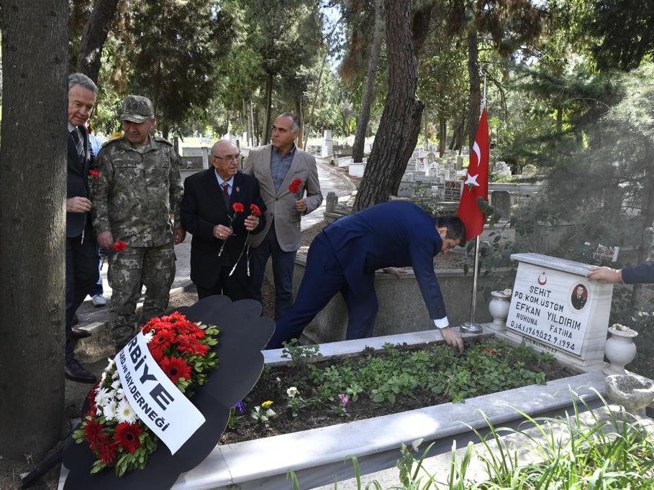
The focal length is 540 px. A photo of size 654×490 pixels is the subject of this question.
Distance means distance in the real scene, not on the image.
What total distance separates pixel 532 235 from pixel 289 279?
270 centimetres

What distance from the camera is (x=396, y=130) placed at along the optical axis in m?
6.45

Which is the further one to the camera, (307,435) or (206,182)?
(206,182)

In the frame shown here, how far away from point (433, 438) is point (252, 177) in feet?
8.39

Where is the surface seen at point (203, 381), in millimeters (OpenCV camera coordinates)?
(-556, 616, 2408)

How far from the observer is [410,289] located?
4839mm

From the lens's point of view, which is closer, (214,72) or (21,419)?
(21,419)

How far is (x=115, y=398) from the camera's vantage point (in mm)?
2341

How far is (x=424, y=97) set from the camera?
71.9 ft

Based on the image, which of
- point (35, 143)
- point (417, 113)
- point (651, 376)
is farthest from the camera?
point (417, 113)

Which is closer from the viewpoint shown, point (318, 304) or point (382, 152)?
point (318, 304)

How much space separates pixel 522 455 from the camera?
234 cm

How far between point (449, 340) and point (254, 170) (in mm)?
2232

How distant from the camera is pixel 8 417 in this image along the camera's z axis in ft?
8.70

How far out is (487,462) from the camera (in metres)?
2.13

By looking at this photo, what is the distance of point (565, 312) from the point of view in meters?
3.66

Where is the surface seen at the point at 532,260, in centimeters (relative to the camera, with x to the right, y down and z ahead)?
(150, 11, 393)

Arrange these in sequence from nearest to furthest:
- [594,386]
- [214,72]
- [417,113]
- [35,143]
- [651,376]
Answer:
[35,143]
[594,386]
[651,376]
[417,113]
[214,72]

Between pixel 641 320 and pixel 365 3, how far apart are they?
45.9 feet

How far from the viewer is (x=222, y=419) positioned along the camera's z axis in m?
2.27

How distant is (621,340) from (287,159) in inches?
114

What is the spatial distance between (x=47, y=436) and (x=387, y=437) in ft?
5.67

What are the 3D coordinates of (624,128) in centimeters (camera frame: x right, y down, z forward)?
(246, -97, 447)
